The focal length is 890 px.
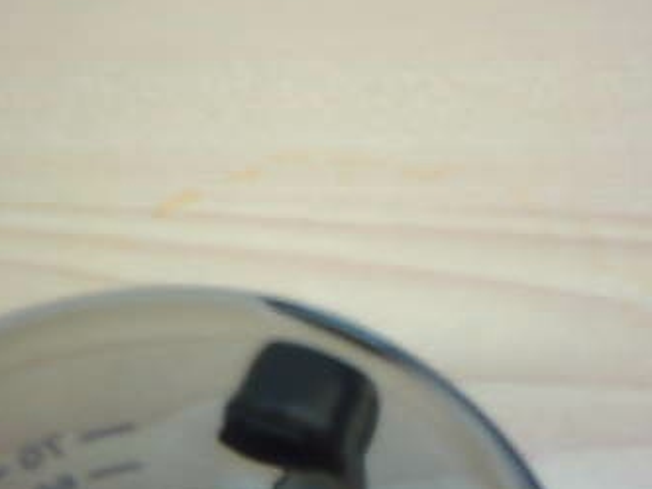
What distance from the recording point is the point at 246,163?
19.6 cm

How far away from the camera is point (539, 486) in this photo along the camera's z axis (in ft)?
0.42

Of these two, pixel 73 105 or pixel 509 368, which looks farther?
pixel 73 105

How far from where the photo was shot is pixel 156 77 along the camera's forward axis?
0.23 metres

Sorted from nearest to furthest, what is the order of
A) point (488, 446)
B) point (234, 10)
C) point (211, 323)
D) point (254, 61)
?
1. point (488, 446)
2. point (211, 323)
3. point (254, 61)
4. point (234, 10)

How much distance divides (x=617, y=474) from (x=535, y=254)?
4.7 centimetres

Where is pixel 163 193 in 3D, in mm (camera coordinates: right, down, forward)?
(-35, -11, 191)

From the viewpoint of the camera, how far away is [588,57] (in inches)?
8.32

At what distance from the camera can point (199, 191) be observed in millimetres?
190

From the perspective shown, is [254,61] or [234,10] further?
[234,10]

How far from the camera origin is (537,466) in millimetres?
131

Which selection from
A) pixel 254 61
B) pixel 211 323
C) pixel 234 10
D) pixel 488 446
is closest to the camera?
pixel 488 446

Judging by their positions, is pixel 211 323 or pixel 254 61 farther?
pixel 254 61

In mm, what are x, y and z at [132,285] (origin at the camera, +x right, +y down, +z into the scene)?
(-37, 8, 170)

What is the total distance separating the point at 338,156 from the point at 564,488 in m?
0.09

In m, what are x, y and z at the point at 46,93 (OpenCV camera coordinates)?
(-0.073, -0.040, 0.230)

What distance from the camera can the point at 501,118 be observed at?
197 millimetres

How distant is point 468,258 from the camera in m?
0.17

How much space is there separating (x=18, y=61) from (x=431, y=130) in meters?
0.12

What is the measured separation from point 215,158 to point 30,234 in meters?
0.04

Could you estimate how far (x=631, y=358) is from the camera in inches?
5.66

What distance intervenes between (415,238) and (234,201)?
4.0 cm

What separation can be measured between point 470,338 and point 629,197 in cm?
4.7
